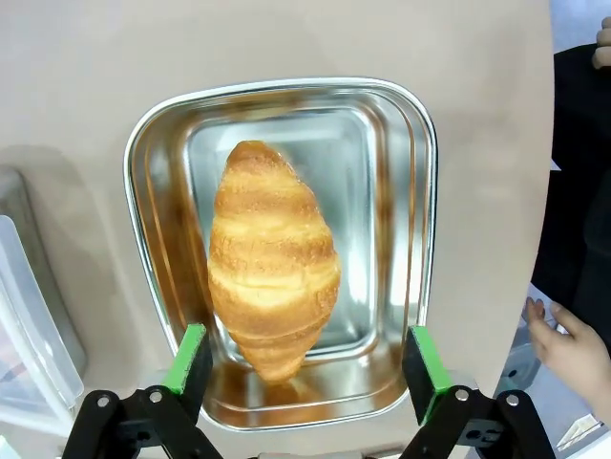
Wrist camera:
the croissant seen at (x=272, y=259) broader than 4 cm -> yes
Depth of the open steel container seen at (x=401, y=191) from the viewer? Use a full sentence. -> The distance between the lens and the open steel container seen at (x=401, y=191) is 16.1 cm.
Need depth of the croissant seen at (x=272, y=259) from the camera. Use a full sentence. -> The depth of the croissant seen at (x=272, y=259) is 15.3 cm.
